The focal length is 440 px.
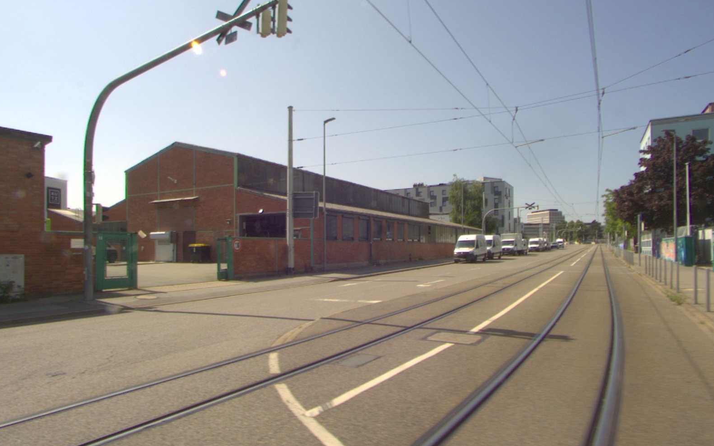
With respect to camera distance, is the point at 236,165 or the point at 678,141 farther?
the point at 678,141

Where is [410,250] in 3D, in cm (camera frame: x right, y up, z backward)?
(502, -249, -4208)

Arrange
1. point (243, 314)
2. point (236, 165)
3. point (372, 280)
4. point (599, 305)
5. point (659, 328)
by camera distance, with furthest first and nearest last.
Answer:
point (236, 165) → point (372, 280) → point (599, 305) → point (243, 314) → point (659, 328)

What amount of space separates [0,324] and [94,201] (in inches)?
195

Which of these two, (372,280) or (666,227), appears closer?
(372,280)

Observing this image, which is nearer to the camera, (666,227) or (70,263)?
(70,263)

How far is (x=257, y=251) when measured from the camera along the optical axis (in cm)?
2294

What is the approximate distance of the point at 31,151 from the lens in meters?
13.8

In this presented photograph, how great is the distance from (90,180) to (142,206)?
923 inches

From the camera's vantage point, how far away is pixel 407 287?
60.9 feet

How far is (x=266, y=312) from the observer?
1122 centimetres

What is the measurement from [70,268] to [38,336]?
7.40 m

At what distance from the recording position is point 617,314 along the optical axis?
10.2m

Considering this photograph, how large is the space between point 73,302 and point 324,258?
1664 centimetres

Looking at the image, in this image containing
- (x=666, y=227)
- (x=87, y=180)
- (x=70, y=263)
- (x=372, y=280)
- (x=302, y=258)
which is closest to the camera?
(x=87, y=180)

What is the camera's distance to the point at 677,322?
9150 mm

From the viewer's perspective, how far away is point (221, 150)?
31.4 meters

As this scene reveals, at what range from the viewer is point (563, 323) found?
8893 millimetres

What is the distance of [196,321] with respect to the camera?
991 cm

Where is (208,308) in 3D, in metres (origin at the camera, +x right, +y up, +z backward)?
(-4.34, -2.37, -12.65)

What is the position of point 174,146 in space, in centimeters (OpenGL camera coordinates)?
(-1405, 561, -3384)

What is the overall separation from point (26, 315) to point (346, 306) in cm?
812

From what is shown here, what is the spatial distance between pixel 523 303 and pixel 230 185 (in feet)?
77.6
